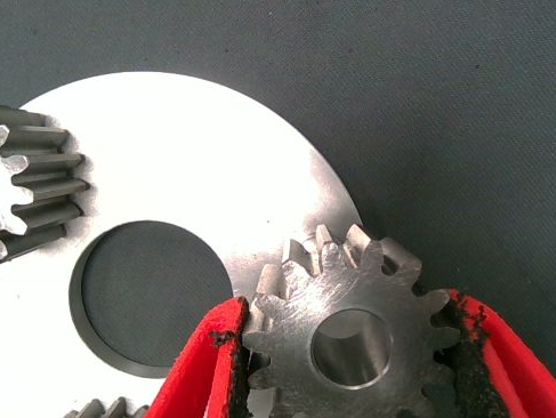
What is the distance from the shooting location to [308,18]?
0.420 feet

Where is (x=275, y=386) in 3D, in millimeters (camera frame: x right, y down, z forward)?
(0, 33, 83)

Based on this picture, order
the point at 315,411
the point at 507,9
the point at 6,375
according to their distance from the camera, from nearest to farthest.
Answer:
the point at 315,411
the point at 507,9
the point at 6,375

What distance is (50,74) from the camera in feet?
0.445

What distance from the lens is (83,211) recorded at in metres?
0.135

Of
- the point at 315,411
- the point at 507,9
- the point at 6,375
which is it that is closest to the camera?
the point at 315,411

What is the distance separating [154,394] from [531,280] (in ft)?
0.411

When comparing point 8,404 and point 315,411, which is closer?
point 315,411

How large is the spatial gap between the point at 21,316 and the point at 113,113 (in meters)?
0.069

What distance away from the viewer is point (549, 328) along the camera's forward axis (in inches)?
5.46

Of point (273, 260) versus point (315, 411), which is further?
point (273, 260)

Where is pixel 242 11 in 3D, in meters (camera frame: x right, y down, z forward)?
(-0.010, -0.059, 0.129)

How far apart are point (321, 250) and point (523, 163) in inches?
3.32

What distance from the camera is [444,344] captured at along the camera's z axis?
0.080 metres

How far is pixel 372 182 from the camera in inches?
5.25

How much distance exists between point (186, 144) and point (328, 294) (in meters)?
0.069

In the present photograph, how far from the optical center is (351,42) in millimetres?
128

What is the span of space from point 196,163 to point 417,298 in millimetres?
76

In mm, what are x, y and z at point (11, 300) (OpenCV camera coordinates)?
(-81, 28, 140)

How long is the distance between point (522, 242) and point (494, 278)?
1.4 cm

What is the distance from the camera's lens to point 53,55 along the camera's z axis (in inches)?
5.31

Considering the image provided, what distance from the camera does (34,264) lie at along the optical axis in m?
0.138
